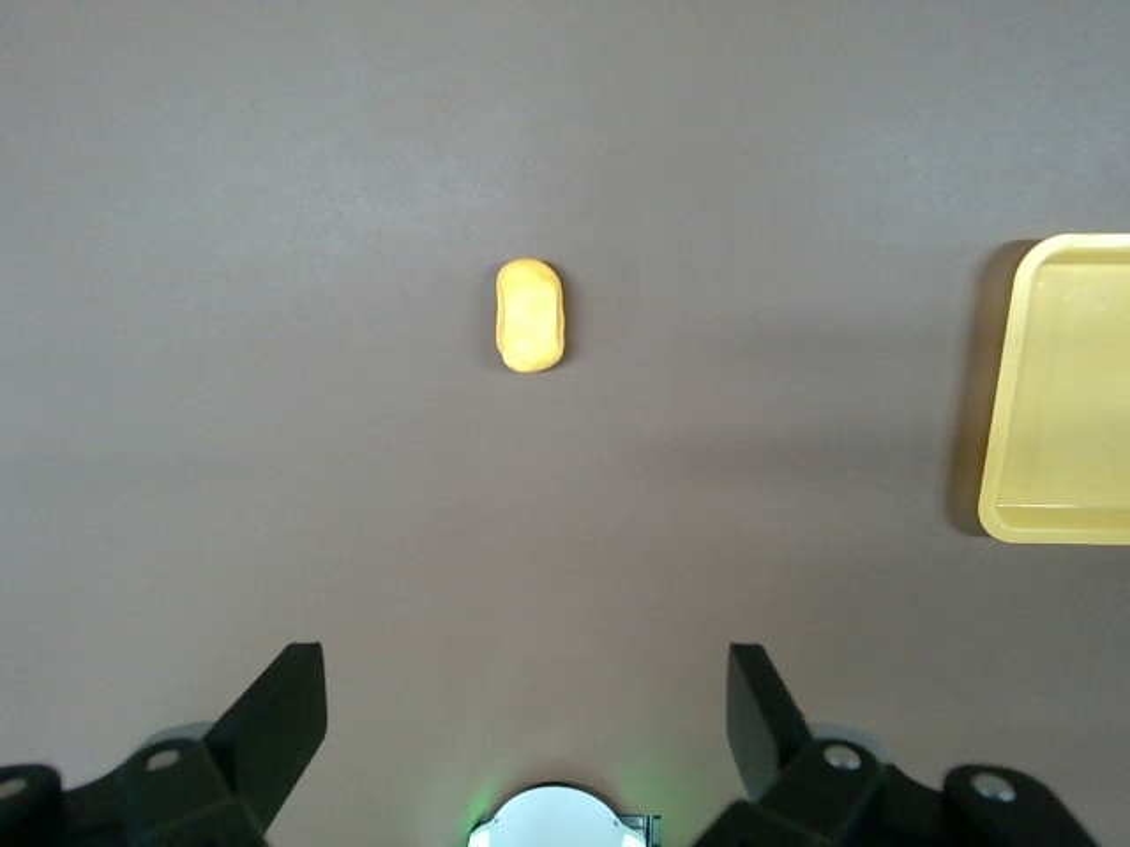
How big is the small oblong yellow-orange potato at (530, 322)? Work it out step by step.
True size: about 9.0 cm
Edges: (530, 258), (530, 371)
Size in pixels = 371 - 258 = 113 px
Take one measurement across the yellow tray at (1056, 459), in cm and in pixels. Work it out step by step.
True size: about 25.7 cm
Edges: (1054, 237), (1054, 542)
Size in pixels = 542 - 237 = 305 px
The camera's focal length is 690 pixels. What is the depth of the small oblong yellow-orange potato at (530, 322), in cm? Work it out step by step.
Distance = focal length * true size / size in pixels = 690 * 9.0 / 113 = 55.0 cm
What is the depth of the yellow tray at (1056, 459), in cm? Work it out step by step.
Distance = focal length * true size / size in pixels = 690 * 25.7 / 305 = 58.1 cm
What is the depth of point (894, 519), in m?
0.617
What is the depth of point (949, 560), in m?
0.624
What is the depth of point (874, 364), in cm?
58.4
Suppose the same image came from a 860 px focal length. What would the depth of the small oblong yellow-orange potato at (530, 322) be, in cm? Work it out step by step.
Distance = focal length * true size / size in pixels = 860 * 9.0 / 113 = 68.5 cm
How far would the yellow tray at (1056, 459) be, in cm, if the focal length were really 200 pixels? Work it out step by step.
Distance = focal length * true size / size in pixels = 200 * 25.7 / 305 = 16.9 cm
